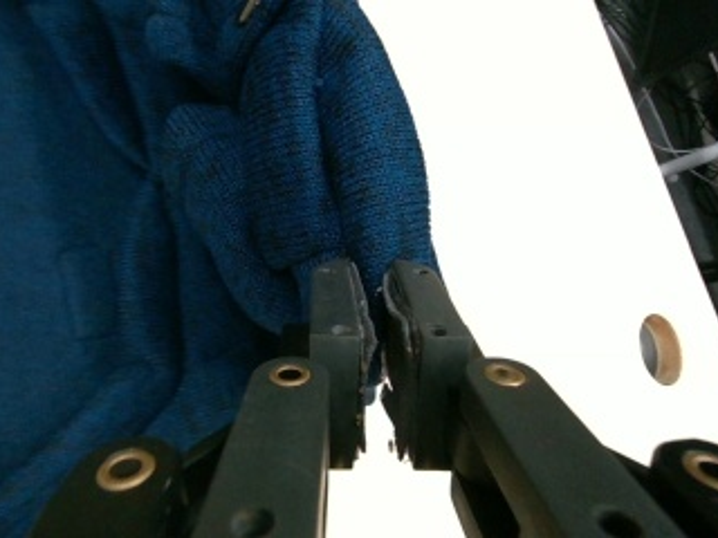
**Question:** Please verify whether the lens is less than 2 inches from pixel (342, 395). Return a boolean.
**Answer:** False

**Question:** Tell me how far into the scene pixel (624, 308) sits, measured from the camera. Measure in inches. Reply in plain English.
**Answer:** From where the picture was taken, pixel (624, 308) is about 13.7 inches away.

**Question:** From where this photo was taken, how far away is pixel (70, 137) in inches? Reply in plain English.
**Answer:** From the lens, pixel (70, 137) is about 7.3 inches away.

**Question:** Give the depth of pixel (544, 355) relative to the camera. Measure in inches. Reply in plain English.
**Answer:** Measured from the camera, pixel (544, 355) is 11.7 inches away.

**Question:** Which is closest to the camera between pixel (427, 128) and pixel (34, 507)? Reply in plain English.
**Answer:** Between pixel (427, 128) and pixel (34, 507), the one more in the foreground is pixel (34, 507).

